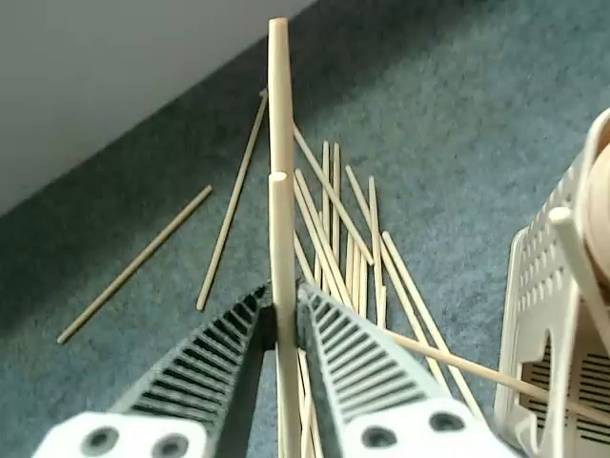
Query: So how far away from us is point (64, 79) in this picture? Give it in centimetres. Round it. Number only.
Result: 35
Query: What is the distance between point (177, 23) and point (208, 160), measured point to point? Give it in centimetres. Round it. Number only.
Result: 12
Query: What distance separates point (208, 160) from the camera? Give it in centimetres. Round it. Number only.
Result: 40
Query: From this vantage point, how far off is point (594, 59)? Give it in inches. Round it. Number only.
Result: 13
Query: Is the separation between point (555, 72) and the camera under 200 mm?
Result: No.
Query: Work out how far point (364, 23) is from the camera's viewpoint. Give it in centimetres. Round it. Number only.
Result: 39
